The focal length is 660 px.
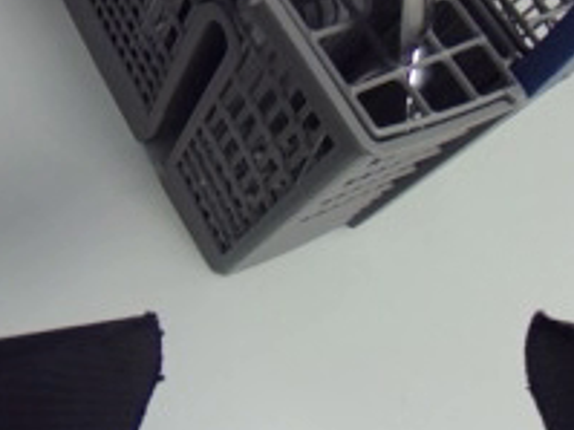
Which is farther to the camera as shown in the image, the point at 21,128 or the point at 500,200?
the point at 500,200

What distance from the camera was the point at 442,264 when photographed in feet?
0.995

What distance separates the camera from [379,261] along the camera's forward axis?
0.289m

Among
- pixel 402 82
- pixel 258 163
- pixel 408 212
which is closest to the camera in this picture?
pixel 402 82

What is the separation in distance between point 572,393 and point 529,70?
0.115 m

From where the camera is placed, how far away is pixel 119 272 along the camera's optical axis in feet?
0.790

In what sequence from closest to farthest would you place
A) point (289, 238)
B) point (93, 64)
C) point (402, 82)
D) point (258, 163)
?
point (402, 82)
point (258, 163)
point (289, 238)
point (93, 64)

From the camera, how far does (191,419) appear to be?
0.757 ft

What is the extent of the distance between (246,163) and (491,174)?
0.595ft

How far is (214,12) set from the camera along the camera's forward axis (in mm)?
181

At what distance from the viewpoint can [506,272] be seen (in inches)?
12.46

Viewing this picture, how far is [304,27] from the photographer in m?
0.157

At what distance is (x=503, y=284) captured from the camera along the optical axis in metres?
0.313

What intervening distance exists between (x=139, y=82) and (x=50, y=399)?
0.179 meters

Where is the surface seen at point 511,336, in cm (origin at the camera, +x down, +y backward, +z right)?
(6.1, -30.4, 10.9)

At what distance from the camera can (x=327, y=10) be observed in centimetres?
17.0

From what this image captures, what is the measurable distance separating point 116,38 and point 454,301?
7.41 inches

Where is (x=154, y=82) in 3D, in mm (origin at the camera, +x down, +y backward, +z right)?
(-48, -232, -49)

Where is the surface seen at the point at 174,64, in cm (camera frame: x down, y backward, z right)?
(-5.0, -21.3, -3.8)

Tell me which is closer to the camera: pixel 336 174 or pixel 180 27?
pixel 336 174

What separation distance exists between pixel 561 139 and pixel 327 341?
0.693 feet

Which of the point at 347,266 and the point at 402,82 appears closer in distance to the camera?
the point at 402,82

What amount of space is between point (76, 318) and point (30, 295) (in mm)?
19
